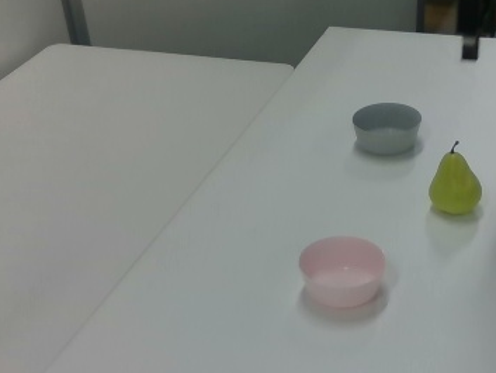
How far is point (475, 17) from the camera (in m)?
1.061
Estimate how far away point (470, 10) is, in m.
1.060
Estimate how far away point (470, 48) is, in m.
1.104
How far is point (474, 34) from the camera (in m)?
1.072
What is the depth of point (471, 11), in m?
1.060
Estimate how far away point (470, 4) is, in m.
1.058
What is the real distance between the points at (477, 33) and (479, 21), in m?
0.023
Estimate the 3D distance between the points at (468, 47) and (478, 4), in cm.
6.5
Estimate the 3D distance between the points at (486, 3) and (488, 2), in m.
0.002
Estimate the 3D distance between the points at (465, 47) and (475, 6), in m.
0.063
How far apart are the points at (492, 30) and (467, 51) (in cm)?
10.1
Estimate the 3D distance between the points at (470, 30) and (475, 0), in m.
0.038
